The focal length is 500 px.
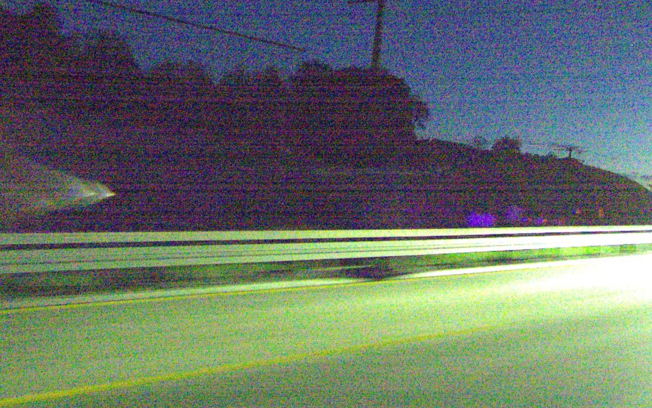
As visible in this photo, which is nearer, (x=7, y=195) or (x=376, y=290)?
(x=376, y=290)

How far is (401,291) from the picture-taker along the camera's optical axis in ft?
28.1

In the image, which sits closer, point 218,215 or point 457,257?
point 457,257

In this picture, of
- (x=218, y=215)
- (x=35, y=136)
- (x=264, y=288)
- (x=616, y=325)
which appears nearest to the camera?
(x=616, y=325)

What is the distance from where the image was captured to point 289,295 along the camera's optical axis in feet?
26.9

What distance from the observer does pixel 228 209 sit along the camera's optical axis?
2411 inches

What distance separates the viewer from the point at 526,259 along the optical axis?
13038 millimetres

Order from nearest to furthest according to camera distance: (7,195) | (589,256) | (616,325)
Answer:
1. (616,325)
2. (589,256)
3. (7,195)

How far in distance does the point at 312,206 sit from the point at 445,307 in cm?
6372

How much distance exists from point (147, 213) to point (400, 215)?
40.2 m

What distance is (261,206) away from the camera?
2552 inches

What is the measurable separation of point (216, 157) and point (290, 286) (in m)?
71.7

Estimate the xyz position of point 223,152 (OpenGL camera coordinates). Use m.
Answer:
(-16.36, 7.81, -79.50)

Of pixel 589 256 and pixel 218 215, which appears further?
pixel 218 215

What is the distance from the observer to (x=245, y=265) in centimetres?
983

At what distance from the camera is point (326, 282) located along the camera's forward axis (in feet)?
30.2

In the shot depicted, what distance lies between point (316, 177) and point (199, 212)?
24.4m

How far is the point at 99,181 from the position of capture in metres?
56.8

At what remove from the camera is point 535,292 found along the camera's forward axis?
28.6ft

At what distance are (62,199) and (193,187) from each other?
16.8m

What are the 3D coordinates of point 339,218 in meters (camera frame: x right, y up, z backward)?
(1.91, -1.97, -71.20)

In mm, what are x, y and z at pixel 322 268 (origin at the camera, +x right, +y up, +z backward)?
(-67, -1297, -10532)

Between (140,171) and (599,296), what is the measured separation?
61.2 meters
